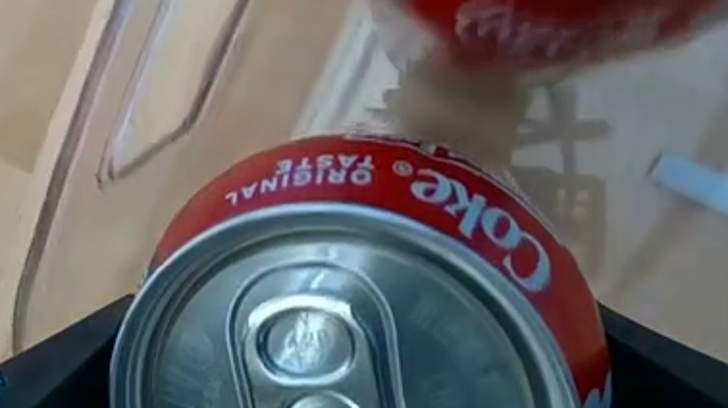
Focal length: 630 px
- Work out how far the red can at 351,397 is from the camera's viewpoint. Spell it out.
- Six centimetres
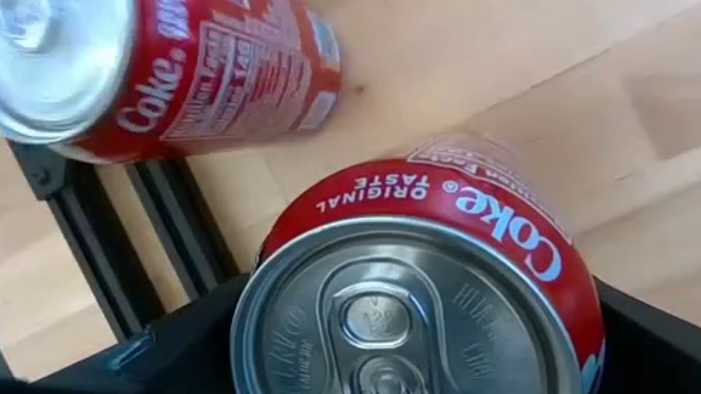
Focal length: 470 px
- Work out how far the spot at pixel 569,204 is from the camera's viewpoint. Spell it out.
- Eighteen centimetres
